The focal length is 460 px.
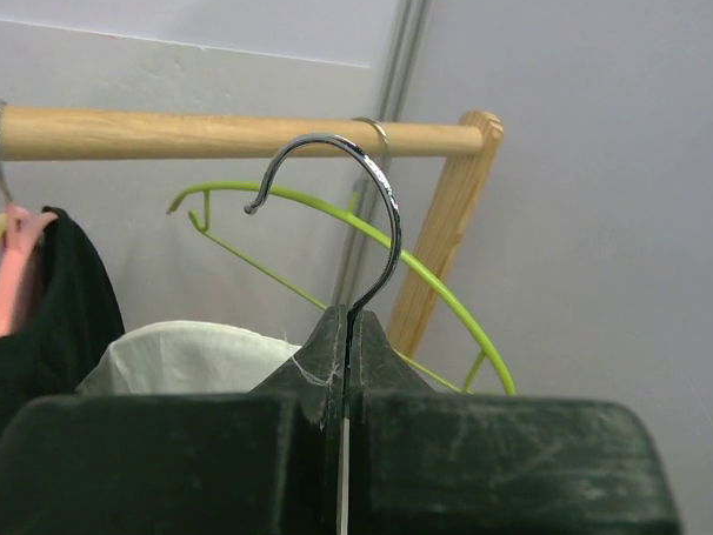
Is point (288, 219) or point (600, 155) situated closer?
point (600, 155)

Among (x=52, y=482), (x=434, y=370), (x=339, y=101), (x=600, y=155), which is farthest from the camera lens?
(x=434, y=370)

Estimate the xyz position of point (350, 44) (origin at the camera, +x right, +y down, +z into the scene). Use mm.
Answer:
(-9, -306, 628)

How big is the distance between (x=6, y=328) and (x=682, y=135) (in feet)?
1.962

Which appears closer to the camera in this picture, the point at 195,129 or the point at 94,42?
the point at 195,129

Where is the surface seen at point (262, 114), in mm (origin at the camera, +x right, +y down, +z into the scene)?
(-120, -197, 591)

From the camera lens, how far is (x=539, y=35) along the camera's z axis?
55.1 centimetres

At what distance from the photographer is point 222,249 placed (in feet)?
2.166

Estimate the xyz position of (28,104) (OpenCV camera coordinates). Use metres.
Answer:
(-0.306, -0.153, 0.423)

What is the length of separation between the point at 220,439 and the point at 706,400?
0.632 m

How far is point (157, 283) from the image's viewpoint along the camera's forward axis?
0.613 meters

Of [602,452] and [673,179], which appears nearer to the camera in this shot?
[602,452]

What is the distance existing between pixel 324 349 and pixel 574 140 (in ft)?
1.786

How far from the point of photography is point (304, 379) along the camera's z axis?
0.291ft

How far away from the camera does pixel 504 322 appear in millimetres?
668

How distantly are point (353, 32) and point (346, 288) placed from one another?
44.3 cm

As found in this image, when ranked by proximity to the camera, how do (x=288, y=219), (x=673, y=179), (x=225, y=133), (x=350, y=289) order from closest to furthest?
(x=225, y=133), (x=673, y=179), (x=288, y=219), (x=350, y=289)

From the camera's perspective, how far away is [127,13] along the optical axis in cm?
44.2

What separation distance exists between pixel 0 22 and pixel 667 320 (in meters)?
0.717

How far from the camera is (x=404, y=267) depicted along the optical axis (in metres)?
0.786

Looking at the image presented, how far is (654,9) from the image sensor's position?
467mm

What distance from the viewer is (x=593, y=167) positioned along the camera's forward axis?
0.539 meters

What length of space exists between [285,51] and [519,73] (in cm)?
29.5
